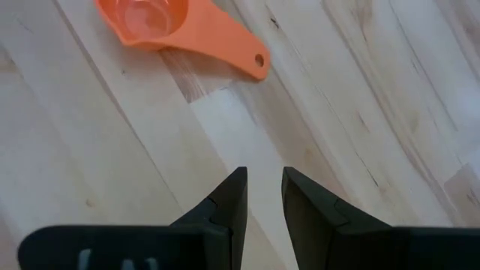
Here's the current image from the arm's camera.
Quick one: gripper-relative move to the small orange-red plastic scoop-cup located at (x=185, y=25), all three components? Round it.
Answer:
5 centimetres left, 7 centimetres up, 9 centimetres forward
